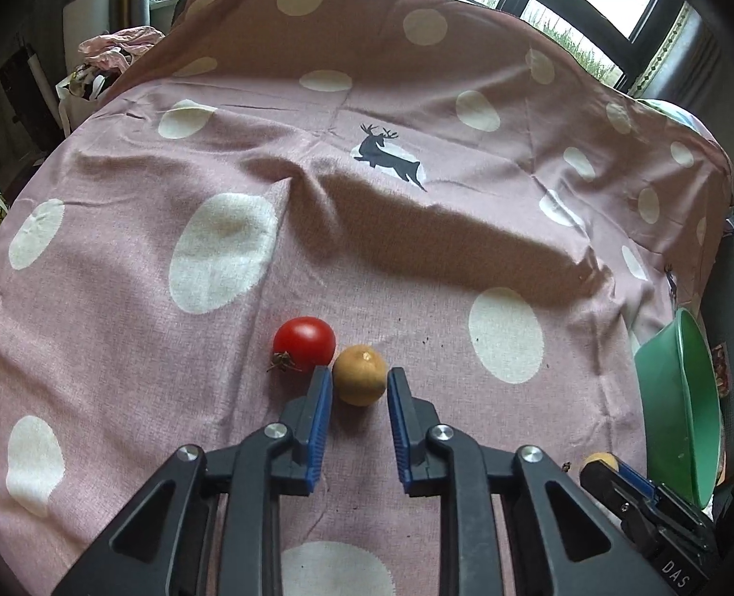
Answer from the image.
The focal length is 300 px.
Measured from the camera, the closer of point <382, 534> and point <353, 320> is point <382, 534>.
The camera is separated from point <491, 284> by 19.7 centimetres.
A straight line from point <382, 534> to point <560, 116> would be 55.8 centimetres long.
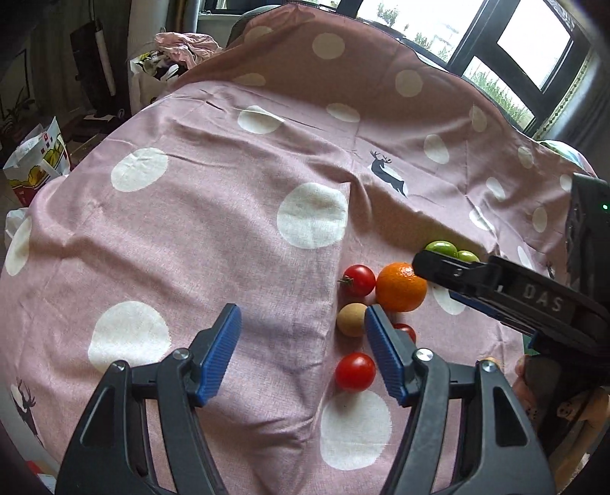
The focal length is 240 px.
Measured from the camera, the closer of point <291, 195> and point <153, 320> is point <153, 320>.
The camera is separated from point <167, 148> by 21.9 centimetres.
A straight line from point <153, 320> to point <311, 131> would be 31.3 centimetres long.
